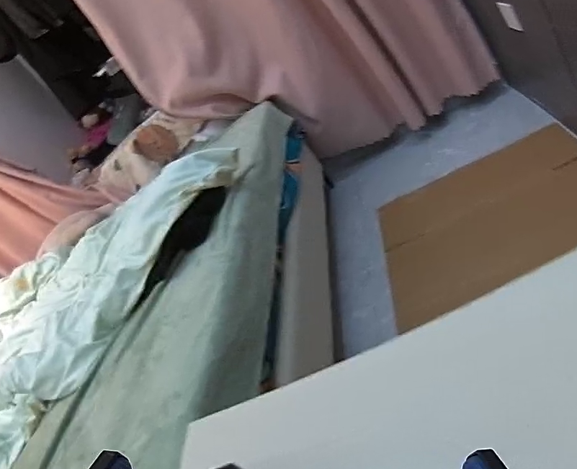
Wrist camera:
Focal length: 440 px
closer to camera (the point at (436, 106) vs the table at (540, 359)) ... The table at (540, 359)
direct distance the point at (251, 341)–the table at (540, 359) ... 0.465m
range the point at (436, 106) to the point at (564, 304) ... 1.436m
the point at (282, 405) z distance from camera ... 0.382m
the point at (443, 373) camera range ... 0.301m
